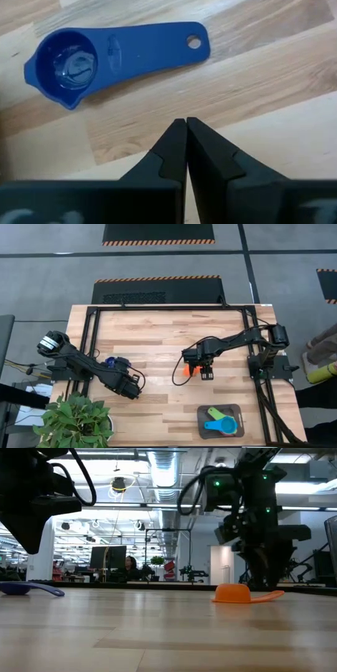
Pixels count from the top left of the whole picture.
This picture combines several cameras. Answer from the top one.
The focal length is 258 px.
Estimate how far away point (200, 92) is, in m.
0.18
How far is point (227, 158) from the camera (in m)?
0.07
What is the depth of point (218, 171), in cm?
6.3
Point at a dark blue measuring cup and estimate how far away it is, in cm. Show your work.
Location: (106, 61)
Endpoints: (27, 83), (194, 21)
Size in the image = sqrt((194 - 27)**2 + (83 - 21)**2) = 178 px
Real size ~ 13.1 cm
Depth = focal length * real size / size in the image = 258 * 13.1 / 178 = 19.0 cm
